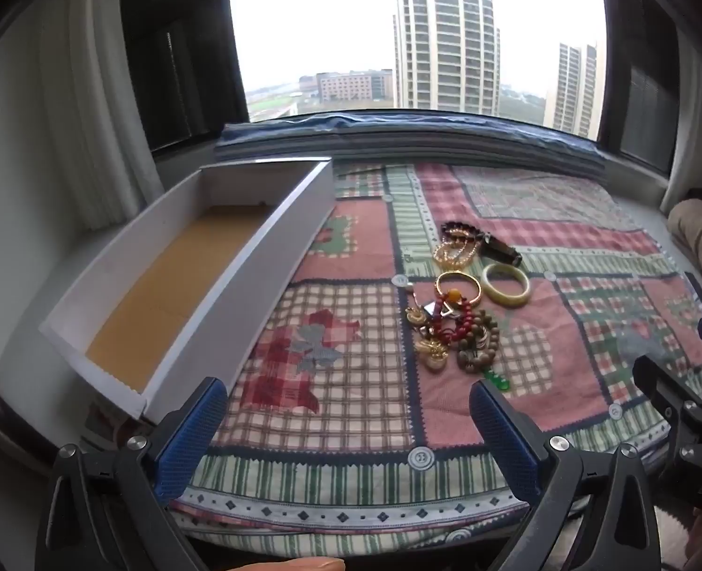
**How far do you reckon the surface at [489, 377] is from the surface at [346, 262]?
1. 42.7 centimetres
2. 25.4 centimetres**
2.

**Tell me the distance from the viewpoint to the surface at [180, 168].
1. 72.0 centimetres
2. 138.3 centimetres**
1.

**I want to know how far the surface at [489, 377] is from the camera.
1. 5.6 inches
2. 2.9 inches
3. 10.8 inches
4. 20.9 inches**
3.

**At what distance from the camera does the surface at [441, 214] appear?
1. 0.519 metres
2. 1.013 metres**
1.

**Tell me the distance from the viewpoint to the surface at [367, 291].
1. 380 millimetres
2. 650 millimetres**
1.

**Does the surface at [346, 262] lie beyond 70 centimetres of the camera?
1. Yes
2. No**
2.

